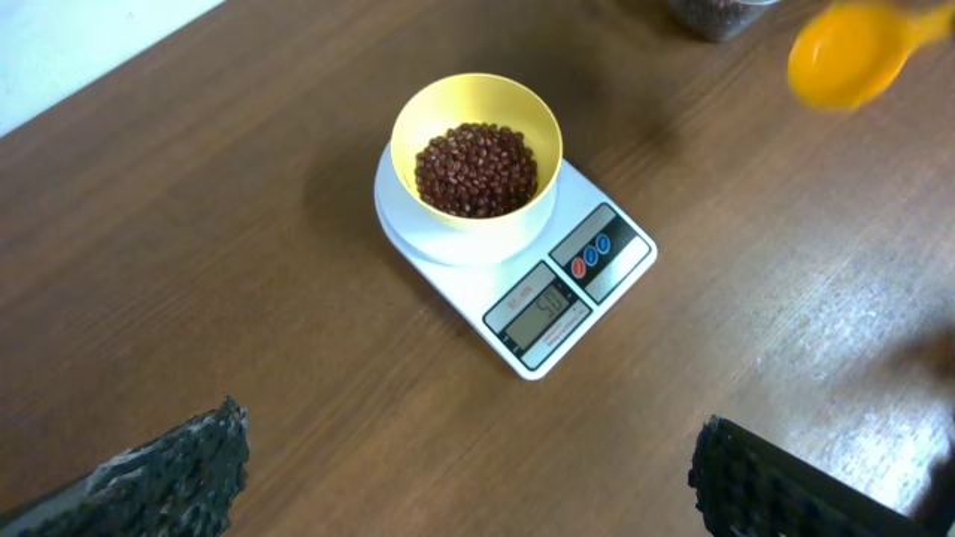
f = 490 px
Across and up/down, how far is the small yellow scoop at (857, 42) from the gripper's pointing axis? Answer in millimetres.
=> 250 mm right, then 67 mm up
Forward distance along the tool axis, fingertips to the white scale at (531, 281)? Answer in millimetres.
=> 260 mm
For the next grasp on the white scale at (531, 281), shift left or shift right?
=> right
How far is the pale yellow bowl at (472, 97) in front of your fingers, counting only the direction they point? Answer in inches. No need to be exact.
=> 13 in
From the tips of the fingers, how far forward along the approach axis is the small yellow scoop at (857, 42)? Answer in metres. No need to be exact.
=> 0.28 m
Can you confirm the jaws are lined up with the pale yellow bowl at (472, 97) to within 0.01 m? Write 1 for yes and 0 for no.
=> 0
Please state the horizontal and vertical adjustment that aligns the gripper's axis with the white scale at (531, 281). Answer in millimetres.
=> 41 mm right, then 100 mm down
